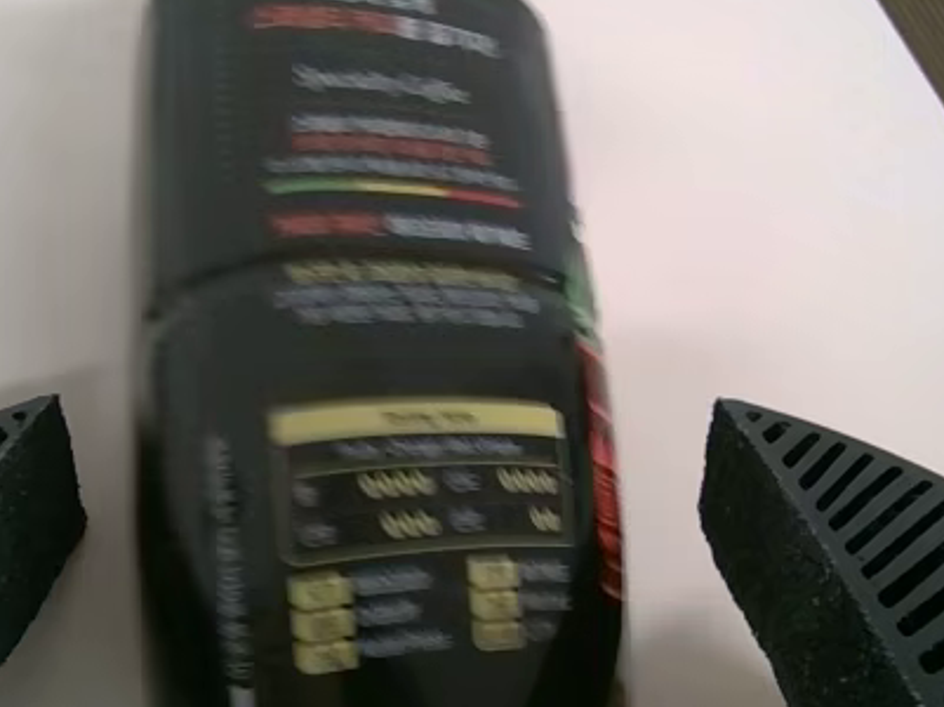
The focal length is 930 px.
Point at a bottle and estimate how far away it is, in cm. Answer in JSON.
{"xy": [375, 357], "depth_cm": 10.5}
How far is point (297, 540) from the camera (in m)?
0.098
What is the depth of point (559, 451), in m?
0.111
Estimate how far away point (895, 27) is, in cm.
28.8
